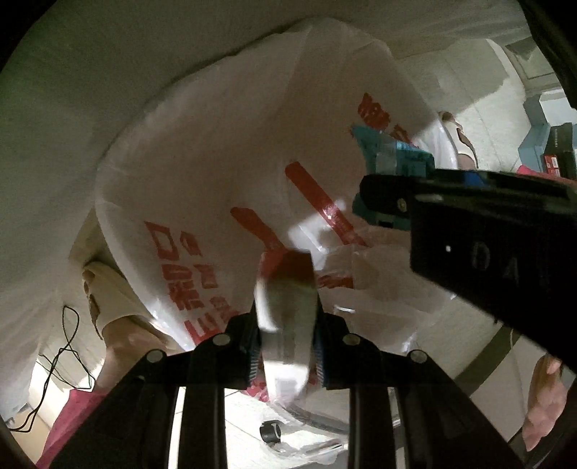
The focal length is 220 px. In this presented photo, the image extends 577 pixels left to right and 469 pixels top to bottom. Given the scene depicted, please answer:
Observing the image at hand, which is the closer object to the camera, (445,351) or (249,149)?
(249,149)

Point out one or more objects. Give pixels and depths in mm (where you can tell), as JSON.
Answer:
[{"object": "white plastic bag", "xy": [234, 173], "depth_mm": 270}, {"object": "blue wrapper", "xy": [390, 159], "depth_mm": 98}, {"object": "cream slipper", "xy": [105, 289], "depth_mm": 277}, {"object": "black cable", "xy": [70, 336]}, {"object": "small box", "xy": [285, 325], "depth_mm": 89}]

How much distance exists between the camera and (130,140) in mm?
93

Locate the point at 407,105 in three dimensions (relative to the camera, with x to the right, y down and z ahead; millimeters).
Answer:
(88, -101, 122)

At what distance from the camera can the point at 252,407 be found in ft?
1.29

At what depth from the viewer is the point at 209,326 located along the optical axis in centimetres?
14.1

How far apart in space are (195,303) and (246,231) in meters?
0.18

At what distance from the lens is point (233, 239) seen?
10.64 inches

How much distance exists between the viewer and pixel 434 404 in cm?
4.2

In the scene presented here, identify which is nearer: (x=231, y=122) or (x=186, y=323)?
(x=186, y=323)

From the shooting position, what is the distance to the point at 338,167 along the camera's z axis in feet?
0.89

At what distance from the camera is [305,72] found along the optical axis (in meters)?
0.13

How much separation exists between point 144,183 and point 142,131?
41mm

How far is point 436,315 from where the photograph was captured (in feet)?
0.42

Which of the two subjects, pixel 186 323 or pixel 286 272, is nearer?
pixel 286 272

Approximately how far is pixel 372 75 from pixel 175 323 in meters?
0.22

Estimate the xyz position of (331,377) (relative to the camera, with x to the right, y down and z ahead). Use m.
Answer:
(0.015, 0.046, 0.064)

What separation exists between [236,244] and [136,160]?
173 millimetres
